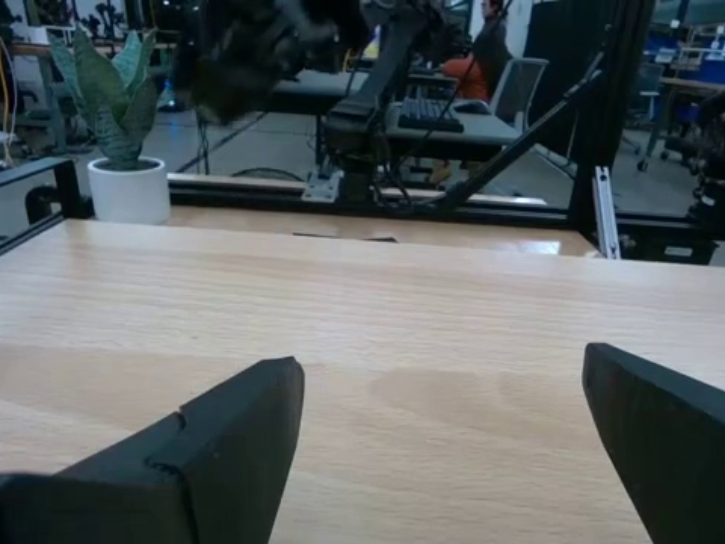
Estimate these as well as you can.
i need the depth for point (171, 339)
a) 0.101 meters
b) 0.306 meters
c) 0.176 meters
c)
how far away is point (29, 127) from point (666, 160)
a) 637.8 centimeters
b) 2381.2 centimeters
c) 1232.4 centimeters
a)
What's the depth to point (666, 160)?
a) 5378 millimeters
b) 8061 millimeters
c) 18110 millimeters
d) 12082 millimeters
a)
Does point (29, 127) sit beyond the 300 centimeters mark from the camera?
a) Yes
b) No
a)
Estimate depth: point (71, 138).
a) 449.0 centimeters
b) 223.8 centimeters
a)
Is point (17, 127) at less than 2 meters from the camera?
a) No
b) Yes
a)
